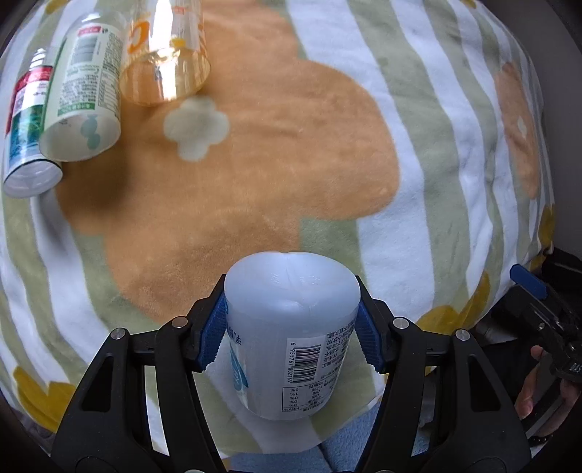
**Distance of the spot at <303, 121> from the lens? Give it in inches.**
about 5.2 in

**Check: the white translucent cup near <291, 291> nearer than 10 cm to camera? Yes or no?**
yes

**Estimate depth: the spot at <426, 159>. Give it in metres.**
about 0.157 m

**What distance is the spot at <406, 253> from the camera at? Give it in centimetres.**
about 15.6 cm

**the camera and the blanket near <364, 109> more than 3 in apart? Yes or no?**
yes

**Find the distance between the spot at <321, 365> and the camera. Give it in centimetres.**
about 8.3 cm

